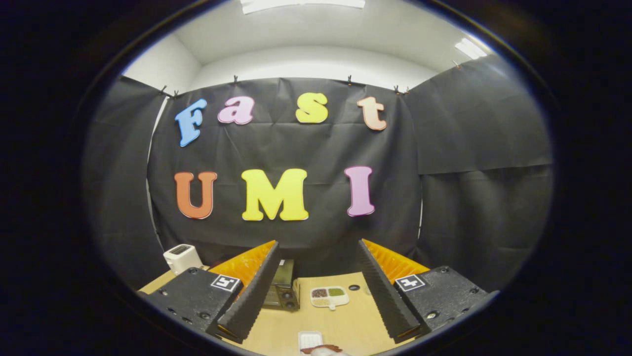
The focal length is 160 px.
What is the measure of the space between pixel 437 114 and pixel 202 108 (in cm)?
153.1

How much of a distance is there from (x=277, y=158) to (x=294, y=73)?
698 millimetres

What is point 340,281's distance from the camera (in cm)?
66.2

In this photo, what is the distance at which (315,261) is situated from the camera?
2.542 feet

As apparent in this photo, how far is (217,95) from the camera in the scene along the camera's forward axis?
748 mm

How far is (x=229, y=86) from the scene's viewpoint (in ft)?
2.493

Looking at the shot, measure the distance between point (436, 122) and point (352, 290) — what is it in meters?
1.180

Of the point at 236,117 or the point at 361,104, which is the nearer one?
the point at 236,117

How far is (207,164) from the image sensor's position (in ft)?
2.410

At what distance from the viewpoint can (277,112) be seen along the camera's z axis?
81.6 cm

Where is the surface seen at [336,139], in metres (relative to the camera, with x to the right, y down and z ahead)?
(0.090, -0.268, 0.869)

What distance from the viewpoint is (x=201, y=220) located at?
2.268 feet

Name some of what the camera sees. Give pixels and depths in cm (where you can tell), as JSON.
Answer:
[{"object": "small white tray", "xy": [310, 340]}, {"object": "white toaster-like appliance", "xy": [181, 258]}, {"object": "dark toaster oven", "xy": [281, 291], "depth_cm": 36.5}, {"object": "white divided tray", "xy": [329, 296], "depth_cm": 51.4}, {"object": "wooden table", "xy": [345, 321]}]

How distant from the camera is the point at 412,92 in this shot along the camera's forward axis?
2.845 feet

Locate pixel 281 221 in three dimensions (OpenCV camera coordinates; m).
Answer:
(-0.203, 0.243, 0.791)

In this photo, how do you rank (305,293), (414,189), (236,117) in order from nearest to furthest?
(305,293) < (236,117) < (414,189)

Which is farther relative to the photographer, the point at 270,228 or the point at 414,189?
the point at 414,189

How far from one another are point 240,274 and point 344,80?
3.985ft
